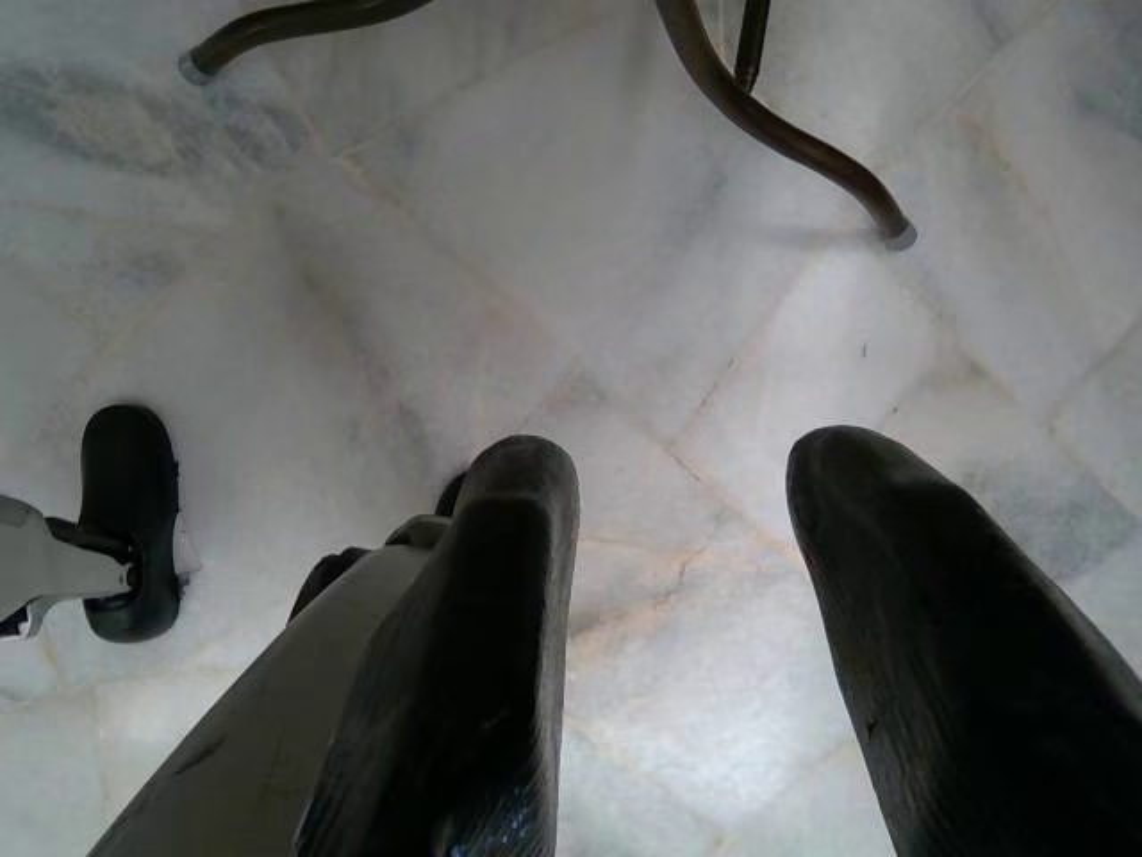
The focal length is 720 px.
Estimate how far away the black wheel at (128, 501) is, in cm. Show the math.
Real span ≈ 19.7 cm
Edges: (127, 405), (130, 641)
Span in pixels = sqrt((130 - 127)^2 + (641 - 405)^2) = 236 px
Depth = focal length * real span / span in pixels = 720 * 19.7 / 236 = 60.1 cm
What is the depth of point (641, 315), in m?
0.641
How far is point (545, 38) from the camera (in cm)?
63.1
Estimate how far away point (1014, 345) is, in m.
0.664
